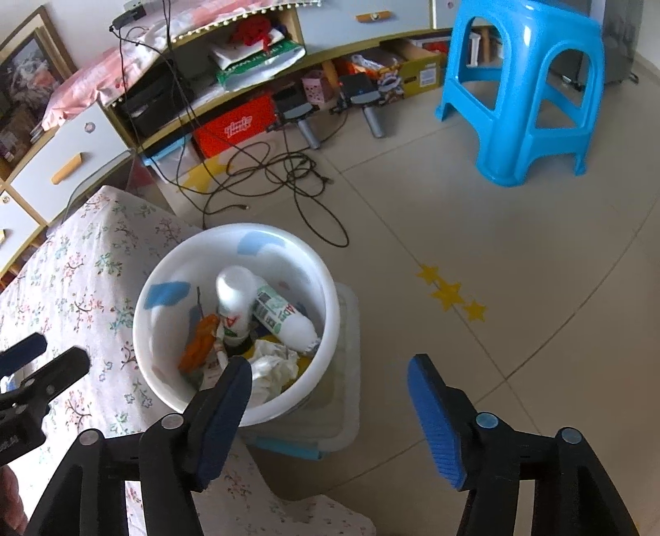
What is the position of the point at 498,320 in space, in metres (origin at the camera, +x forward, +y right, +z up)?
(0.494, 0.332, -0.086)

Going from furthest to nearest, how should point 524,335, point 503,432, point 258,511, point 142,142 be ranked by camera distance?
point 142,142
point 524,335
point 258,511
point 503,432

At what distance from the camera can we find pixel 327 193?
69.1cm

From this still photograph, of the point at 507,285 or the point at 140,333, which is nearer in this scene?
the point at 140,333

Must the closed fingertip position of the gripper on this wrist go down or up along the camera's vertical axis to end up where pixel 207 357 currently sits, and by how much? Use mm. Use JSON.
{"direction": "down", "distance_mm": 49}

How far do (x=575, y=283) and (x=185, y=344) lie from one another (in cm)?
77.8

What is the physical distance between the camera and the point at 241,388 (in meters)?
0.10

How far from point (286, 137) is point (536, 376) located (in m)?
0.92

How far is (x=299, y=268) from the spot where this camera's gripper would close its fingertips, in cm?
18.4

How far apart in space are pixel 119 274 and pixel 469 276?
602 mm

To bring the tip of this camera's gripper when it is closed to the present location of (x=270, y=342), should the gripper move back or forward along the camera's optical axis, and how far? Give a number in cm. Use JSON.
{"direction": "forward", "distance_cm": 15.4}

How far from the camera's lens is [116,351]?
0.23 m

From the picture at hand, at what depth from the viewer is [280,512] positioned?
0.23 meters

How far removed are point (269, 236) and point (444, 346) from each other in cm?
37.6

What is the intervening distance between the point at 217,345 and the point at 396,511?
41.8 centimetres

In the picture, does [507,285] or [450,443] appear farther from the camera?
[507,285]

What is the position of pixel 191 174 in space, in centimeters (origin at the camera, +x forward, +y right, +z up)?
(80.2, -44.8, 32.9)

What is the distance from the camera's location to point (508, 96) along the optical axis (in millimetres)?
460

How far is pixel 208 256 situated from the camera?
0.29 metres

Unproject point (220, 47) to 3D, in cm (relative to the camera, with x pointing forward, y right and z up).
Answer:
(58.4, -31.6, 66.3)

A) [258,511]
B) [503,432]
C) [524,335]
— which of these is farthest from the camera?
[524,335]

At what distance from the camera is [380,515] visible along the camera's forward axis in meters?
0.36

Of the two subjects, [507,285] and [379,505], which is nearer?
[379,505]

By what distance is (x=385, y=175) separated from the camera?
0.70 m

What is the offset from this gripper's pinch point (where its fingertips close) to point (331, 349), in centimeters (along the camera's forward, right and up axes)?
(11.1, 0.0, -2.5)

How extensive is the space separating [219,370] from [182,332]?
0.205 feet

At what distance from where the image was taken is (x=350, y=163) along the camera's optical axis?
72.9cm
